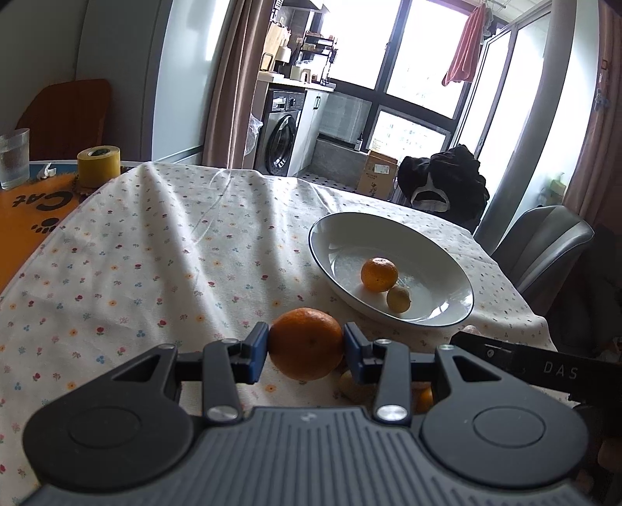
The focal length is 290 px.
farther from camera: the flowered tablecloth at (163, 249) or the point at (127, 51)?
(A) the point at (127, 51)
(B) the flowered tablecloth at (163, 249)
A

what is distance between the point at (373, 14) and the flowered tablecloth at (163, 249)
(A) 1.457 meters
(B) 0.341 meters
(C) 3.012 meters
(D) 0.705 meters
C

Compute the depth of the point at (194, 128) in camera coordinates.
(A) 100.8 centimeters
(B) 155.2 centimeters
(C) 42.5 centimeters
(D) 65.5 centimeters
A

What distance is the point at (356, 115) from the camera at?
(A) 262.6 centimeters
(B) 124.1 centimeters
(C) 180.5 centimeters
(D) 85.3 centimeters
A

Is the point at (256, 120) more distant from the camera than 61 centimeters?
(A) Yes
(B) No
A

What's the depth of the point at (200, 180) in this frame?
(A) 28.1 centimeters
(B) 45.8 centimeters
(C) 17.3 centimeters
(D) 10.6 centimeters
B

